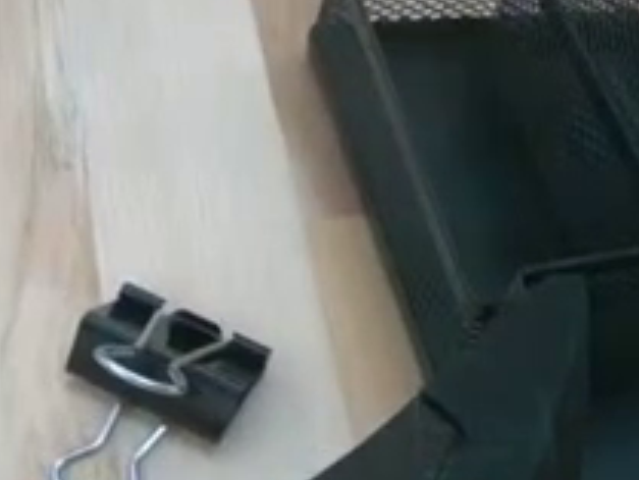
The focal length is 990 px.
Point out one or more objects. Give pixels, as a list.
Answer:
- black clip [160, 371]

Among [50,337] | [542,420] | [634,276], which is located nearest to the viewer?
[542,420]

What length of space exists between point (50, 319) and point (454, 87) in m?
0.113

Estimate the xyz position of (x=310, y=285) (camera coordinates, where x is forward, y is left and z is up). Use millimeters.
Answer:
(230, 1, -10)

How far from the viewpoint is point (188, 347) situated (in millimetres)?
210

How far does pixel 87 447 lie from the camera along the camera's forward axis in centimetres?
20.3

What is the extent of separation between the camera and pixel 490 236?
240 mm

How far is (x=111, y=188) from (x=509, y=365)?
0.165m

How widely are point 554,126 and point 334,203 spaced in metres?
0.058

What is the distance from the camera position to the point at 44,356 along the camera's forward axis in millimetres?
211

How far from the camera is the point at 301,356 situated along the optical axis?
0.722 ft

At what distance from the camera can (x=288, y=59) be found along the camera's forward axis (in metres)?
0.264

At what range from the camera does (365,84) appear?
0.226 metres

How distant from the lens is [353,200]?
0.798 feet

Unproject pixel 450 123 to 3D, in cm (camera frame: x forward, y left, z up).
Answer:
(25.6, -3.4, 3.0)

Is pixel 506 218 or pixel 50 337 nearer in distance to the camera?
pixel 50 337

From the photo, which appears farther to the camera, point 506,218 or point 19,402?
point 506,218

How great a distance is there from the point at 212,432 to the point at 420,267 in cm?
5.1
